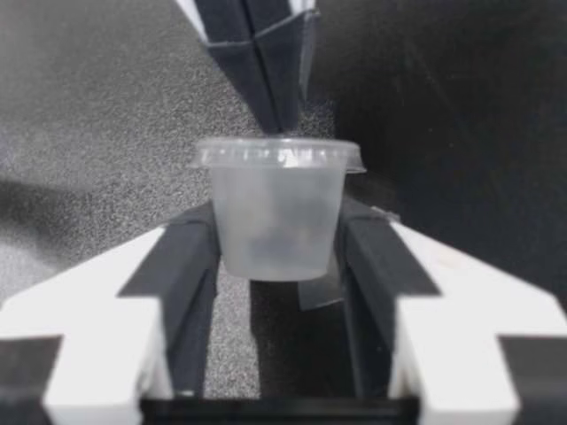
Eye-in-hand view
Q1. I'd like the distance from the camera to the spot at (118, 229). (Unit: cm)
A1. 17.1 cm

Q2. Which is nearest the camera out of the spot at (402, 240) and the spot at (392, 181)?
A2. the spot at (402, 240)

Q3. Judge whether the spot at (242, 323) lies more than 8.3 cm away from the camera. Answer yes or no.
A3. yes

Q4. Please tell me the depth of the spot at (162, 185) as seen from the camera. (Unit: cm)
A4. 16.8 cm

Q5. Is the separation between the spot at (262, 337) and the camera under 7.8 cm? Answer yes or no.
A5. no

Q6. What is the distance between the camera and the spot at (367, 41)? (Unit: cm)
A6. 15.7 cm

